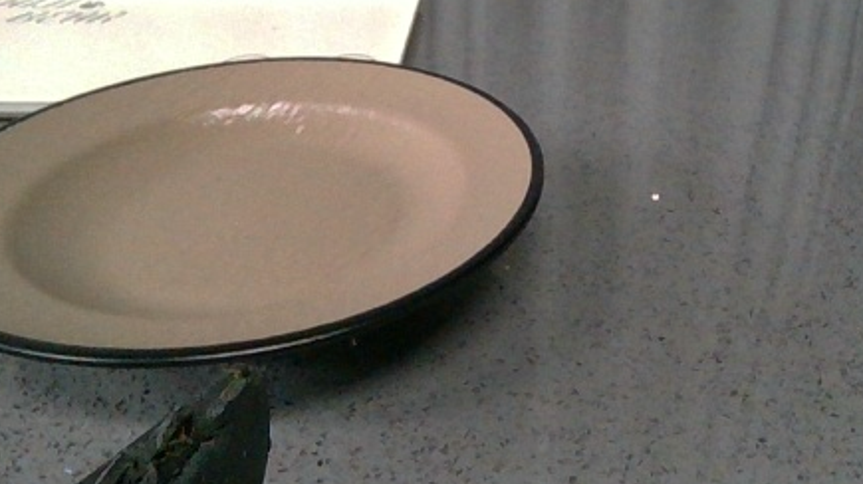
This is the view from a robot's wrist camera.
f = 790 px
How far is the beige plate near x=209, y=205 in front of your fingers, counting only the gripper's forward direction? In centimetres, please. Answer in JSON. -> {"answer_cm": 21}
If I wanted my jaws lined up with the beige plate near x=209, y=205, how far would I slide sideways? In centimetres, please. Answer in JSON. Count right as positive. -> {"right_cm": -13}
